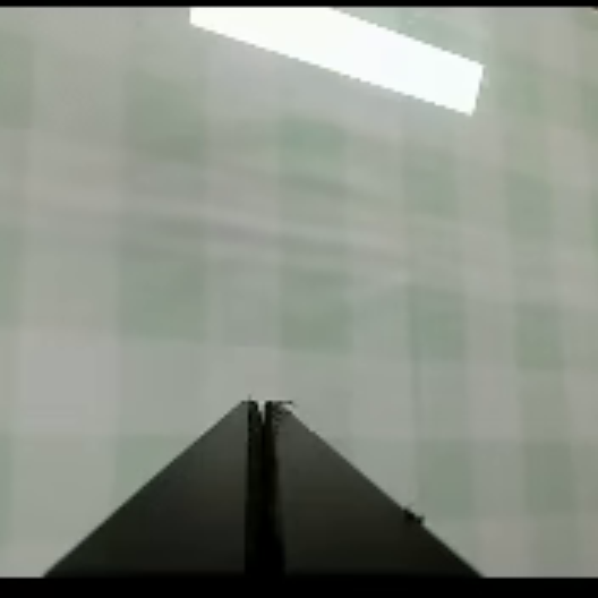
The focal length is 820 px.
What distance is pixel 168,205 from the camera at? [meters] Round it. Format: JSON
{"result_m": 0.34}

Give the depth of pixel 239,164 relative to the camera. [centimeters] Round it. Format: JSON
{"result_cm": 37}

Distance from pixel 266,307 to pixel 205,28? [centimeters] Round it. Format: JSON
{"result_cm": 13}

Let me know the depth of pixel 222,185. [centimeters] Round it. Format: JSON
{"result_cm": 36}

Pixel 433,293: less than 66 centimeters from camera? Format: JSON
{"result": true}

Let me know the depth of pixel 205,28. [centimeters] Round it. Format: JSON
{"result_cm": 37}

